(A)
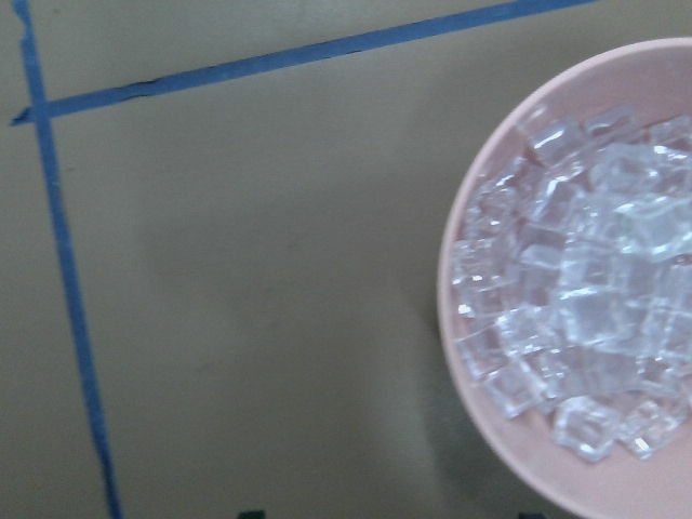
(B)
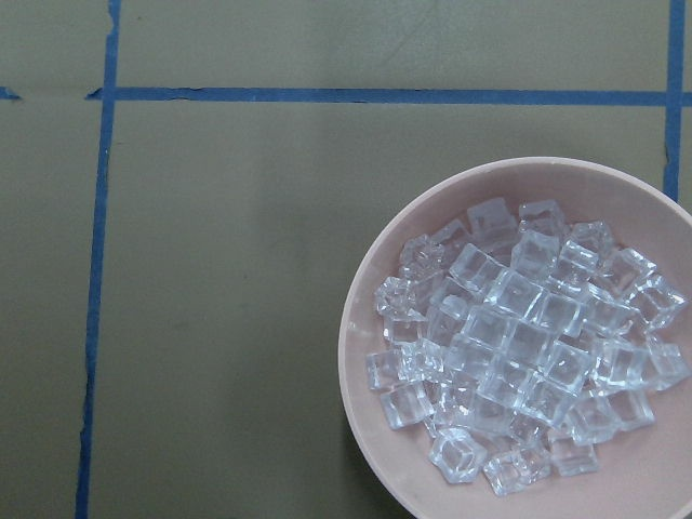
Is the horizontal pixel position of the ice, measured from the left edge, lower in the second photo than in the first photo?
yes
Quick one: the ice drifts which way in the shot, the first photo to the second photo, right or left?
left
